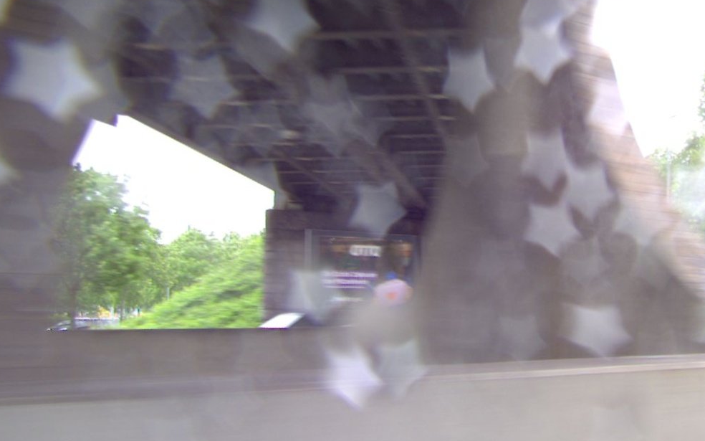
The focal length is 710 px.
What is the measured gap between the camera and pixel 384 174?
20.5m

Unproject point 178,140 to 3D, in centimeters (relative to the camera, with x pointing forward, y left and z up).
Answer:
(1741, 391, 172)

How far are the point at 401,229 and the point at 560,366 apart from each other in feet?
63.3

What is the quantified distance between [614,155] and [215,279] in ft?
82.7

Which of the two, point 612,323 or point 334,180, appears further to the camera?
point 334,180

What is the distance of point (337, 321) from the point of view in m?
10.0

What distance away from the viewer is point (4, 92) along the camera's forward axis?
3.90 m

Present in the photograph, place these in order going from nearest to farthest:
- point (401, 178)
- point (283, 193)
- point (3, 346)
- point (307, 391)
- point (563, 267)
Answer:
1. point (3, 346)
2. point (563, 267)
3. point (307, 391)
4. point (401, 178)
5. point (283, 193)

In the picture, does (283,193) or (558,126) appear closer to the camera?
(558,126)

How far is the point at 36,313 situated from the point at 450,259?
17.4ft

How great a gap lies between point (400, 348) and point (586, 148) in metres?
3.98

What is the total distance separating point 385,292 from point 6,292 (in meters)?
21.6

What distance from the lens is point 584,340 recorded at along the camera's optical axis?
5.62m

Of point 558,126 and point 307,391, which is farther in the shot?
point 307,391

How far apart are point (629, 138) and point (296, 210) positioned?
1849 centimetres

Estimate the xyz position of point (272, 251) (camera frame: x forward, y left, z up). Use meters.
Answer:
(23.34, 2.48, -0.98)

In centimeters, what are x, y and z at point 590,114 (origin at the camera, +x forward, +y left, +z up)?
(582, -201, 87)

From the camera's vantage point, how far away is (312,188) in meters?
24.6

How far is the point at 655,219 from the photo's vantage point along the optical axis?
17.3 ft

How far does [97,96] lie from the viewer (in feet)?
17.8

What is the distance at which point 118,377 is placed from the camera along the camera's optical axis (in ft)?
29.2

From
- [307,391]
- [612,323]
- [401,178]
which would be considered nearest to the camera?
[612,323]

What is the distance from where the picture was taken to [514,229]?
6741mm
